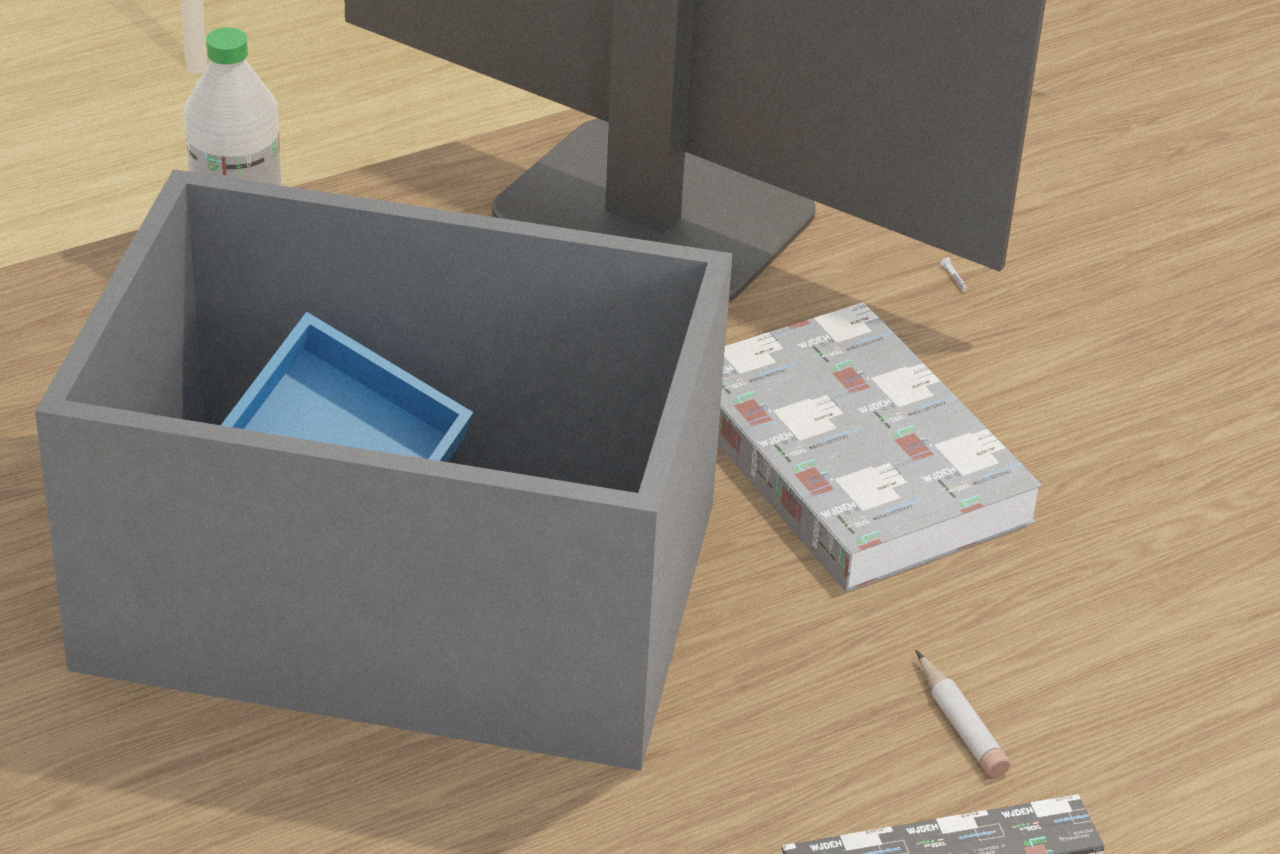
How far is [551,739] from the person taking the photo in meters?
1.79

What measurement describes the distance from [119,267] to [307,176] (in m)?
1.82

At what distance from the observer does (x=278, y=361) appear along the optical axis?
6.107 ft

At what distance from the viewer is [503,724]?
70.36 inches

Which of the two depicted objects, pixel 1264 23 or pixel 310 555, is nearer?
pixel 310 555

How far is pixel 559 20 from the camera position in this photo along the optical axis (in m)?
2.19

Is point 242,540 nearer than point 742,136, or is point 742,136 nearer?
point 242,540

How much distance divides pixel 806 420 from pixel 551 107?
1.82 meters

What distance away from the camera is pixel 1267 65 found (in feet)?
8.05

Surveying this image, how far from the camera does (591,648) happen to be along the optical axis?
1729 mm

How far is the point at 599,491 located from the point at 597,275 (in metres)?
0.24

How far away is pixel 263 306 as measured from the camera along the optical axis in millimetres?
1933

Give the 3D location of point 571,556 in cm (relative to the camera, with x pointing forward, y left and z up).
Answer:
(168.3, 4.1, -7.7)

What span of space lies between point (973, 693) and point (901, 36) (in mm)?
483

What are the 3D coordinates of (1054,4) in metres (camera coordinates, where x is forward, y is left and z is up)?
(2.517, -0.369, 0.376)

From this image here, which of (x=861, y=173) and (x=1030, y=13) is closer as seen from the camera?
(x=1030, y=13)

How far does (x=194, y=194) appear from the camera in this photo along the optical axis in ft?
6.18
